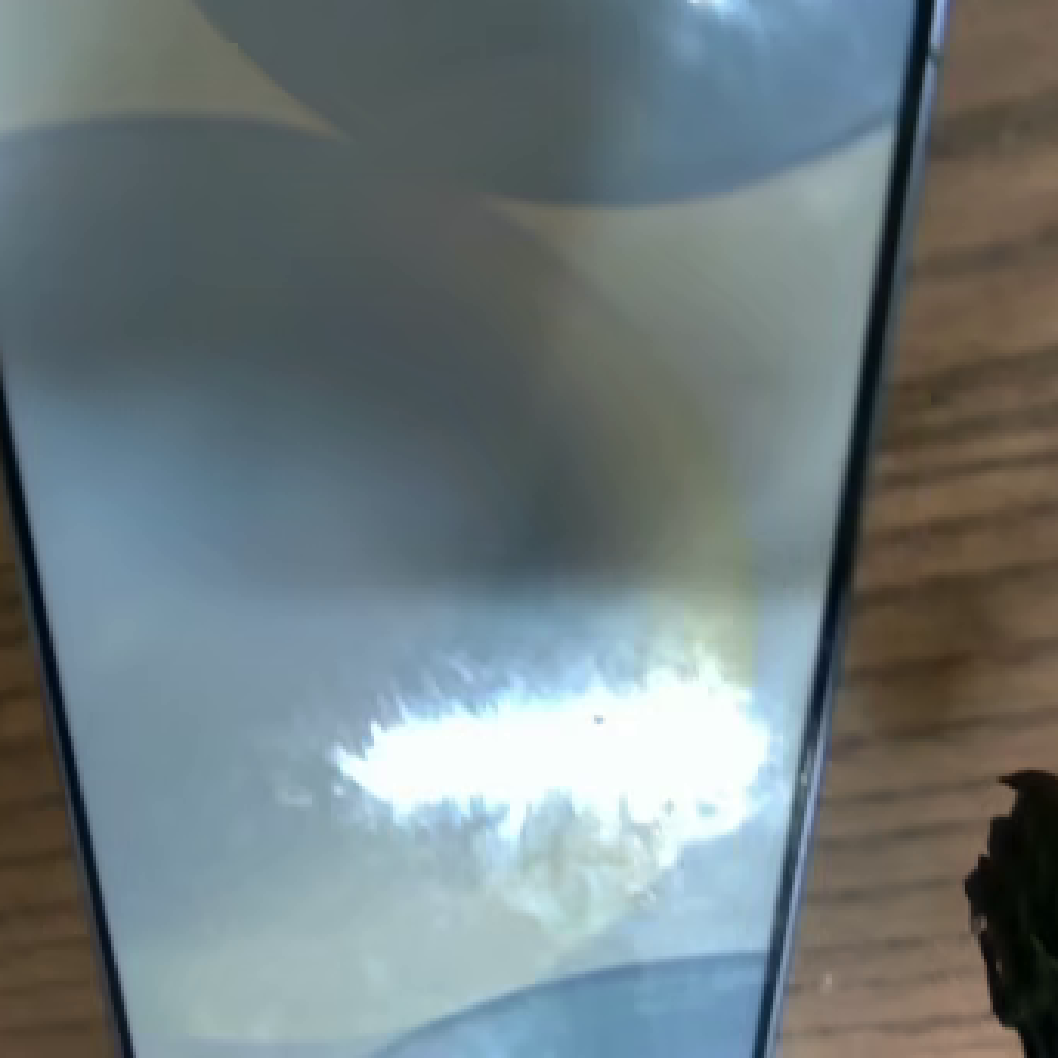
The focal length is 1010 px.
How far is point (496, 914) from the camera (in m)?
0.107
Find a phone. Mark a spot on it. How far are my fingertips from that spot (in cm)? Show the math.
Where the fingertips would meet: pixel (428, 859), depth ≈ 9.5 cm
Phone: pixel (431, 211), depth ≈ 8.1 cm
Forward = object depth - fingertip depth = 8.1 - 9.5 = -1.4 cm
Right of the fingertips ≈ 0.0 cm
Down from the fingertips ≈ -5.7 cm
Distance = √(forward² + right² + down²) = √((-1.4)² + 0.0² + (-5.7)²) = 5.9 cm
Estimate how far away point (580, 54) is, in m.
0.077
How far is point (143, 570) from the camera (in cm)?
9.4
